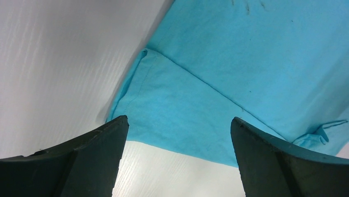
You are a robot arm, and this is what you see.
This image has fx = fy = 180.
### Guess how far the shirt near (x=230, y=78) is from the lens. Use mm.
253

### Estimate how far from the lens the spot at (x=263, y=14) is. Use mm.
222

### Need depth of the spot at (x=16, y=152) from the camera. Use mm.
202

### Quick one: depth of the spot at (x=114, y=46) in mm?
183

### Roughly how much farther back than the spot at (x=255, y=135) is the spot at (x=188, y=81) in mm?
129

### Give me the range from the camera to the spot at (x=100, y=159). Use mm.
101

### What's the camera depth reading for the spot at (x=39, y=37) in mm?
159

